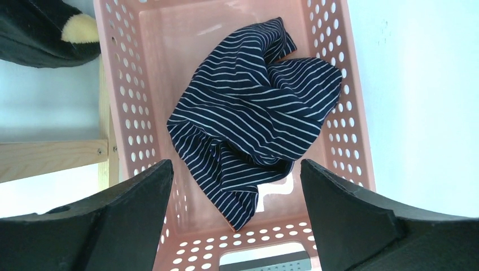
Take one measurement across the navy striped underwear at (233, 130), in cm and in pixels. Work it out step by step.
Actual size ~ 16.5 cm
Edge pixels: (193, 178), (296, 58)
Apparent size = sqrt((296 - 193)**2 + (178 - 58)**2) = 158 px
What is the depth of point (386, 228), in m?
0.06
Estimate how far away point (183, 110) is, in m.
0.22
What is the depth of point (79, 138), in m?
0.28
